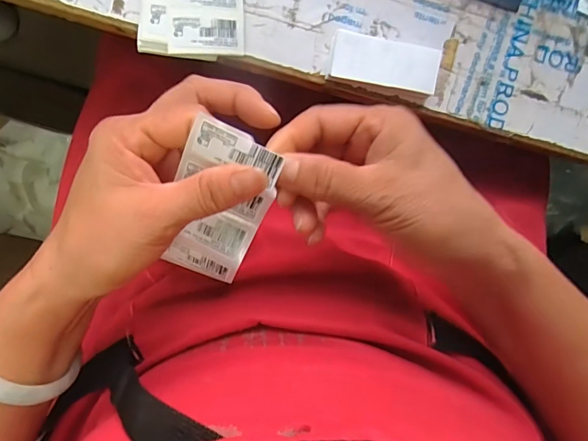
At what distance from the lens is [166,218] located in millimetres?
197

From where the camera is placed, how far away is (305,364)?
0.784 ft

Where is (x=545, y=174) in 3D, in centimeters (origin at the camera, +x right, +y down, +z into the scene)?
(23.8, -4.3, 40.1)

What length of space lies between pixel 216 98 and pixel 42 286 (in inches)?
5.13

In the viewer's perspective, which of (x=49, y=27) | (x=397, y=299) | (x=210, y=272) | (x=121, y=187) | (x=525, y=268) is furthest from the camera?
(x=49, y=27)

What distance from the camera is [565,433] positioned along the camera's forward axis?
0.886ft

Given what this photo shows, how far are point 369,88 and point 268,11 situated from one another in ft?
0.30

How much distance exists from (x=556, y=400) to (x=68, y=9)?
1.345 ft

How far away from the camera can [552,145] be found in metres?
0.33

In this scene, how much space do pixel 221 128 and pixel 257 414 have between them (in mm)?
145

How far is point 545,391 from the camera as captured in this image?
266 mm

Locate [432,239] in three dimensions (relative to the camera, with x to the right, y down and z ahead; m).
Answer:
(0.067, 0.009, 0.205)

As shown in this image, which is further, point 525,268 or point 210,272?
point 210,272

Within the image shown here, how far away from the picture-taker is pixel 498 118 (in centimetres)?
32.7

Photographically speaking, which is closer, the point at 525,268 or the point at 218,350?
the point at 525,268

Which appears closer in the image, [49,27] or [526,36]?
[526,36]

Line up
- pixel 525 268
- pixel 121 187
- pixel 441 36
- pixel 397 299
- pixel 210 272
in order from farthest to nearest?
pixel 441 36 > pixel 397 299 > pixel 210 272 > pixel 525 268 > pixel 121 187

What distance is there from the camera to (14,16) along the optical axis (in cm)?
78.1

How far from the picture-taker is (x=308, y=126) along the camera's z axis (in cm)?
22.2

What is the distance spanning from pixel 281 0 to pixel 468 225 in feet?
0.68

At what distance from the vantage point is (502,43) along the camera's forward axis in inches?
12.72

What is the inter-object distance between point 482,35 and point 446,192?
18.1 cm

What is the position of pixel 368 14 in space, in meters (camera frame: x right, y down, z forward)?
(0.054, -0.151, 0.308)
